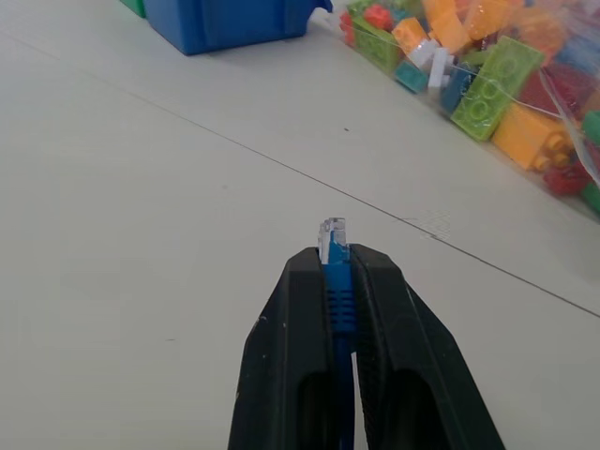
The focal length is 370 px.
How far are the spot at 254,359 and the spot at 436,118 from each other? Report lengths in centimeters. Approximately 29.2cm.
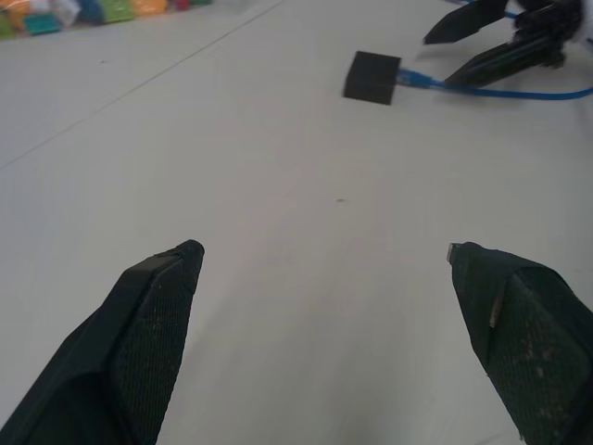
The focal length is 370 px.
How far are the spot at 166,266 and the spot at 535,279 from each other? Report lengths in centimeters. Approximately 7.5cm.
